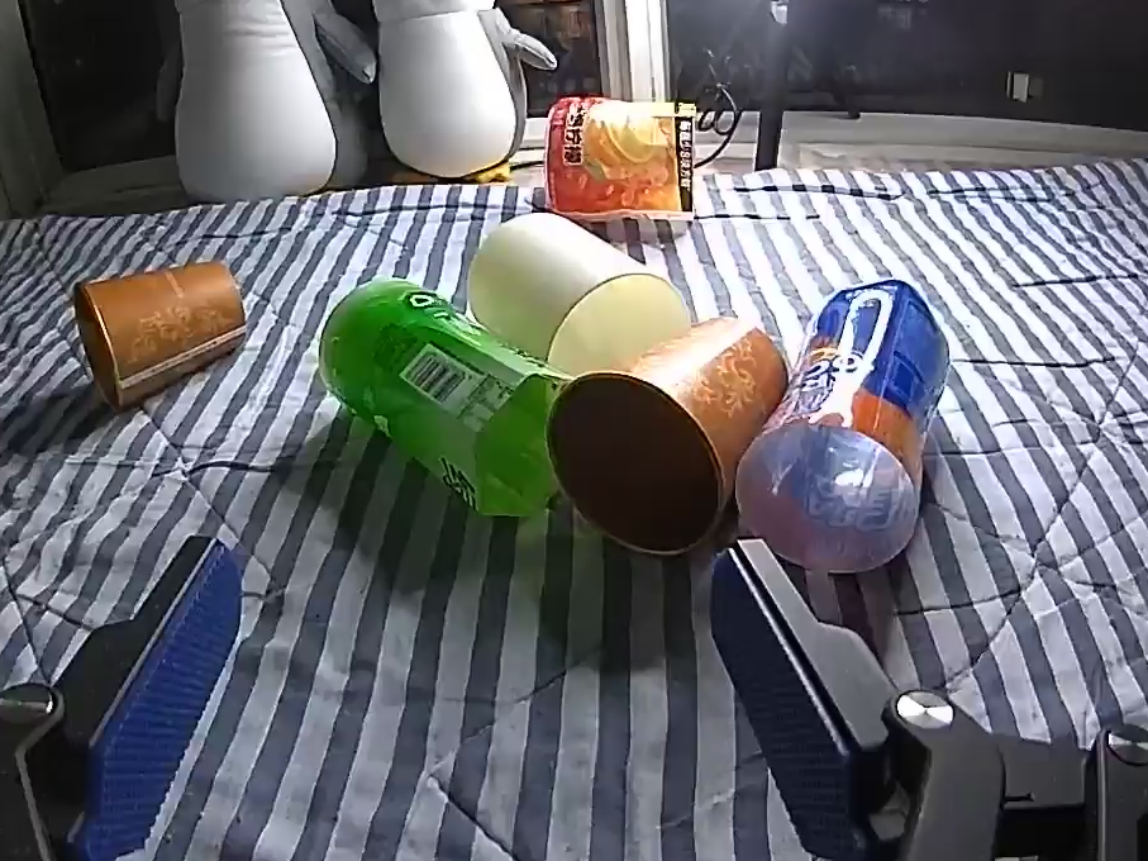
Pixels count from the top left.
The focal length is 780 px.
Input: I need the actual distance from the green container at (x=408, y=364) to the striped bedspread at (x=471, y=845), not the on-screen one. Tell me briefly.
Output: roughly 185mm
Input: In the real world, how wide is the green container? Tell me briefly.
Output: 58mm or so.
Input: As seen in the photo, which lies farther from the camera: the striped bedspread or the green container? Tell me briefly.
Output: The green container.
